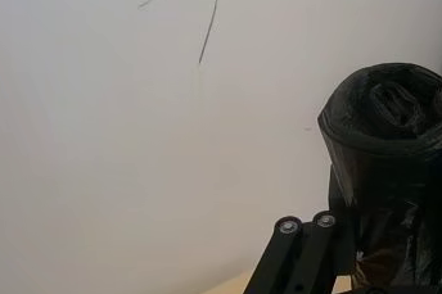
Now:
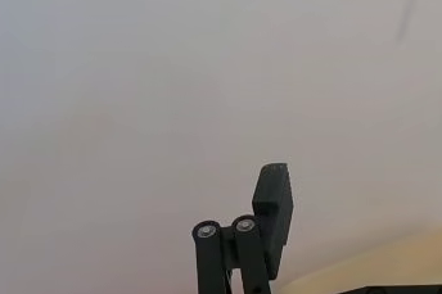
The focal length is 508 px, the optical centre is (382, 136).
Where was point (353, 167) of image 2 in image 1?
[153, 209]
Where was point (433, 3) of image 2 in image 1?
[241, 20]
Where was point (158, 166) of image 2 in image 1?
out of view
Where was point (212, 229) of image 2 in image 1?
on the gripper
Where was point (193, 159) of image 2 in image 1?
out of view
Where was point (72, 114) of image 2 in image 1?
out of view
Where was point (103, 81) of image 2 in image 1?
out of view
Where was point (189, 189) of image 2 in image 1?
out of view
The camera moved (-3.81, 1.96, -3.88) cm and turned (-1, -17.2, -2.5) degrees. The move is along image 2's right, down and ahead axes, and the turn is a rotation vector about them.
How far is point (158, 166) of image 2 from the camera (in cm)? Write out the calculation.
In image 1: out of view, so can't triangulate
Depth by eye ≈ 38.5 cm
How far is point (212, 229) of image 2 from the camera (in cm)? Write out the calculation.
In image 1: it moves with the camera, so can't triangulate
Depth by eye ≈ 15.3 cm
